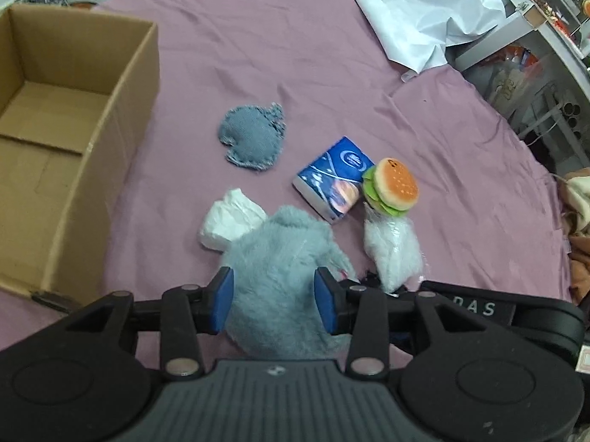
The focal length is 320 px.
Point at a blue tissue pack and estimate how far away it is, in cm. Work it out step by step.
Location: (329, 182)
Endpoints: (316, 158), (357, 200)
Size in pixels = sqrt((357 - 316)^2 + (200 - 158)^2) = 59 px
Physical size: about 5.1 cm
Distance = focal length * physical size / size in pixels = 320 * 5.1 / 59 = 27.7 cm
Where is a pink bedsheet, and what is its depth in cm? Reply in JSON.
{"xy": [254, 27], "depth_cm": 36.4}
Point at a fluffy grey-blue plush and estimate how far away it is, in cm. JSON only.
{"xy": [273, 320], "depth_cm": 13.8}
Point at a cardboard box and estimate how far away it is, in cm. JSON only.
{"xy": [46, 104], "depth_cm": 23.1}
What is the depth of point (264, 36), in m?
0.362
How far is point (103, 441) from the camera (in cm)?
3.5
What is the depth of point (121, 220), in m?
0.226
